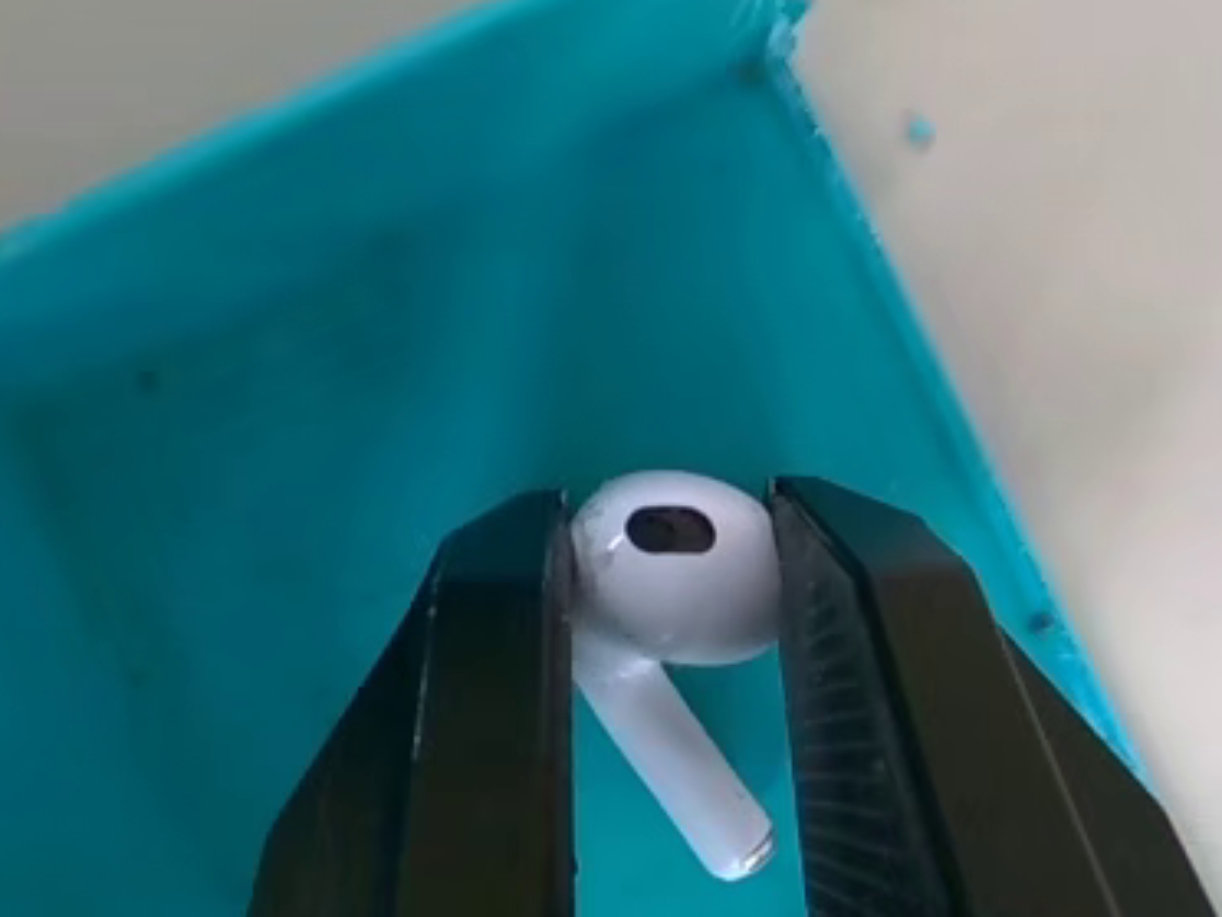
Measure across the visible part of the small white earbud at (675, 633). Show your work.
Actual size ~ 2.8 cm
Opposite edges: (675, 471), (675, 823)
Apparent size = 823 - 471 = 352 px
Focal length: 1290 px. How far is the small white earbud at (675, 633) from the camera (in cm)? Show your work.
Depth = focal length * actual size / apparent size = 1290 * 2.8 / 352 = 10.3 cm
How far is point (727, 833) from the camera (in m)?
0.099
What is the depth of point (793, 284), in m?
0.110
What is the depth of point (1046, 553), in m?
0.114
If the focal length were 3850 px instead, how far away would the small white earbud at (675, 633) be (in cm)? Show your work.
Depth = focal length * actual size / apparent size = 3850 * 2.8 / 352 = 30.6 cm
